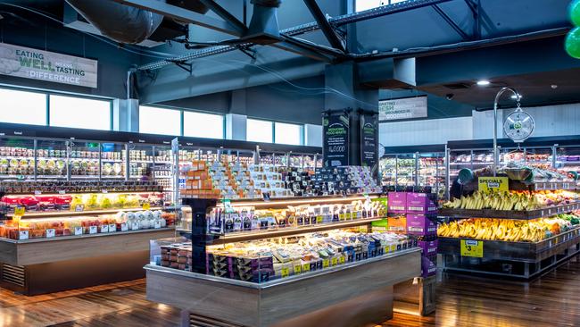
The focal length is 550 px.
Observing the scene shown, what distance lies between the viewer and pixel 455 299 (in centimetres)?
652

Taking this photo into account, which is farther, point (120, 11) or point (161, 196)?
point (161, 196)

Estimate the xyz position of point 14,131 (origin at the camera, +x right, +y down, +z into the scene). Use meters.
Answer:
(-4.80, -0.55, 9.52)

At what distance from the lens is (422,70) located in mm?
9766

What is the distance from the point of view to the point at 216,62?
11398 mm

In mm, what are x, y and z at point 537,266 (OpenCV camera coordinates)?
(3663, 1525, 8078)

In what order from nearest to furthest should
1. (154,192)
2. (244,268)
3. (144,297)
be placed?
1. (244,268)
2. (144,297)
3. (154,192)

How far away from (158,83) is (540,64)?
27.4 ft

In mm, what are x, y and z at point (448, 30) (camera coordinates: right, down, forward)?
(2486, -2080, 8570)

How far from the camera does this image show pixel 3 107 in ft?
37.3

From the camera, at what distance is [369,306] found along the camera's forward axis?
17.5 feet

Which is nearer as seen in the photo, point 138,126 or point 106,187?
point 106,187

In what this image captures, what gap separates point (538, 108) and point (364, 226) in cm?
997

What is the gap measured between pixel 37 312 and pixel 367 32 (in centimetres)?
646

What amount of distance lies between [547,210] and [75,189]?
6.98 meters

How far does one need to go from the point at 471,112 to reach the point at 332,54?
8793mm

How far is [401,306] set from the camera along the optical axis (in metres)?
5.91

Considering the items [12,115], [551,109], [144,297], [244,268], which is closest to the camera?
[244,268]

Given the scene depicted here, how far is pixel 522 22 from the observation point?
792 centimetres

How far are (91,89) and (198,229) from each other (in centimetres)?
940

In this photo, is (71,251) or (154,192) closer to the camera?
(71,251)

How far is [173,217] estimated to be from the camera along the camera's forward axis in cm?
821

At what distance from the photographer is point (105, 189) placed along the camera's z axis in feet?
25.8
